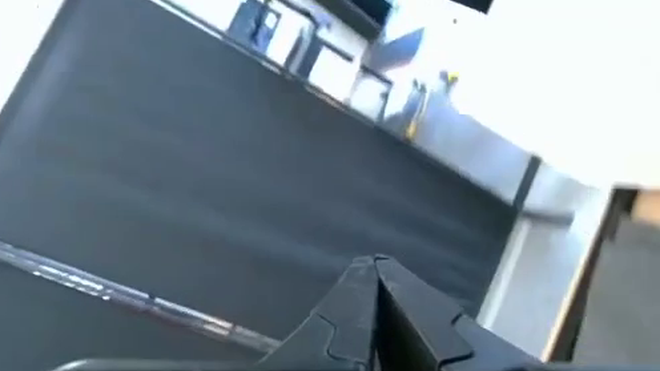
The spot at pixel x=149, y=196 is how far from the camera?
The spot at pixel x=149, y=196 appears at a camera distance of 129.9 cm.

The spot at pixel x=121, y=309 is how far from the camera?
The spot at pixel x=121, y=309 appears at a camera distance of 125.0 cm.

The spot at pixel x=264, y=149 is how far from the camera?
The spot at pixel x=264, y=149 appears at a camera distance of 141.1 cm.

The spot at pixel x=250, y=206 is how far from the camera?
The spot at pixel x=250, y=206 appears at a camera distance of 138.4 cm.

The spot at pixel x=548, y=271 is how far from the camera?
The spot at pixel x=548, y=271 appears at a camera distance of 151.3 cm.

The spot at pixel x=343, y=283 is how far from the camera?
The spot at pixel x=343, y=283 appears at a camera distance of 8.9 cm.

